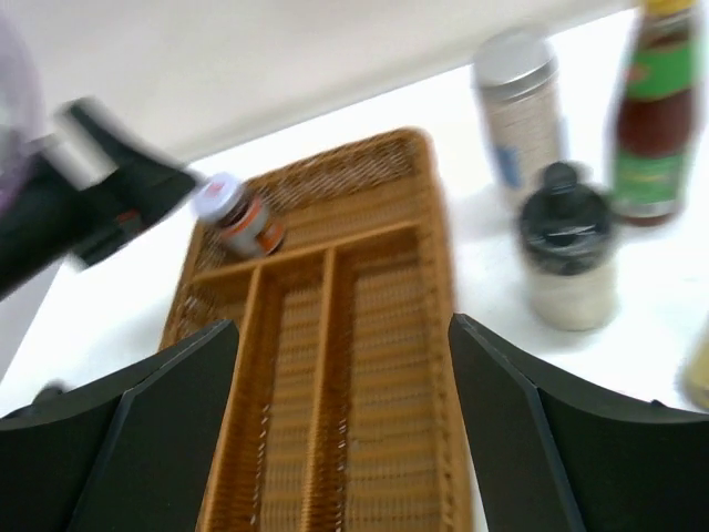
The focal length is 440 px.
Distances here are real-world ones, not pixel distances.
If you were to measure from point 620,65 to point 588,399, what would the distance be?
19.27 inches

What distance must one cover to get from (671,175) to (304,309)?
32.8cm

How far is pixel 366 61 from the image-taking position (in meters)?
0.59

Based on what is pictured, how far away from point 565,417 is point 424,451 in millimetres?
283

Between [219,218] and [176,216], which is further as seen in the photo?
[176,216]

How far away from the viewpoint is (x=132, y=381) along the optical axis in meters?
0.09

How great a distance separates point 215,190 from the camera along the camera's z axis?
45.9 cm

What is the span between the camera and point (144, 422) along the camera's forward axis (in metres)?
0.09

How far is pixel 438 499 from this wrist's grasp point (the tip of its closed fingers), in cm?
21.8

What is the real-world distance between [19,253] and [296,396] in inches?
9.42

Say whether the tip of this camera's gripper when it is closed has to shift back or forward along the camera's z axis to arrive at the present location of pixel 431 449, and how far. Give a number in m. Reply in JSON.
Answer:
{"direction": "forward", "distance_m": 0.173}

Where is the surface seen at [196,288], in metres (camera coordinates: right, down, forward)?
(-0.174, 0.020, 0.474)

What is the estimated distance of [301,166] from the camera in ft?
1.60

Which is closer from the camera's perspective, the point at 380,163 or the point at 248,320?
the point at 248,320

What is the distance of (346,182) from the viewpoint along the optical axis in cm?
49.3

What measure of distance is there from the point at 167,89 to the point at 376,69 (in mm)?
316

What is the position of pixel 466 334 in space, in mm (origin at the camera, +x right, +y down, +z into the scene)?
(31, 18, 124)

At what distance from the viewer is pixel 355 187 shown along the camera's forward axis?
0.50m

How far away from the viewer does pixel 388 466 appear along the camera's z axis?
13.03 inches

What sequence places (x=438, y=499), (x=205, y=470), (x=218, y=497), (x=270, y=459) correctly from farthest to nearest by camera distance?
(x=270, y=459) → (x=218, y=497) → (x=438, y=499) → (x=205, y=470)

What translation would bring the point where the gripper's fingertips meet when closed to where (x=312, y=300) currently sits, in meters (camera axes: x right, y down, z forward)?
(-0.040, 0.013, 0.301)

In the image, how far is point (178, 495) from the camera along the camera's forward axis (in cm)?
10.1

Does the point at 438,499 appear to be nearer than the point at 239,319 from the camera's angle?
Yes

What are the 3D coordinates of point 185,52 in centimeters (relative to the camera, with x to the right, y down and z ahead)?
(-23.6, -30.0, 59.5)

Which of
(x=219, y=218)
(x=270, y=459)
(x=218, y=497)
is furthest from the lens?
(x=219, y=218)

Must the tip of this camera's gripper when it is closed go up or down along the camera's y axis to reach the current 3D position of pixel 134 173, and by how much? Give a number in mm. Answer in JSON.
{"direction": "up", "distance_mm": 92}

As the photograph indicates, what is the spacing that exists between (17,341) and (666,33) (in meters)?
0.93
